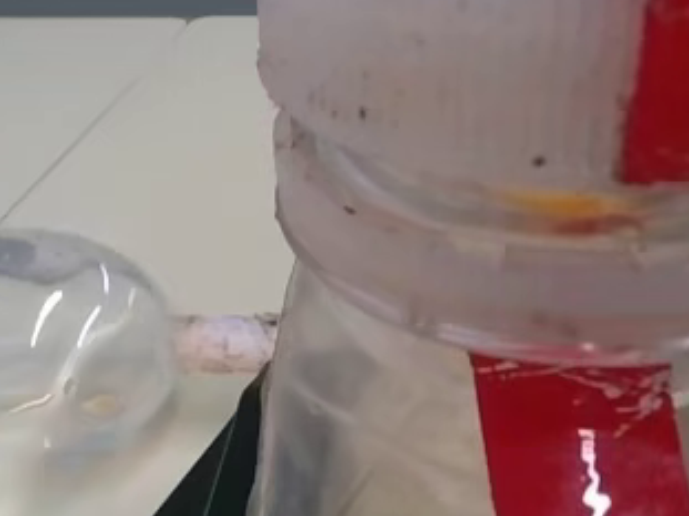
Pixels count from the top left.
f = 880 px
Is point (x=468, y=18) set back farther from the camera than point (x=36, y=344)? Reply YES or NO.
NO.
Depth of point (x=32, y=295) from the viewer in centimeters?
27.4 centimetres.
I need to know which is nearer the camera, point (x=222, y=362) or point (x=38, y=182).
Point (x=222, y=362).
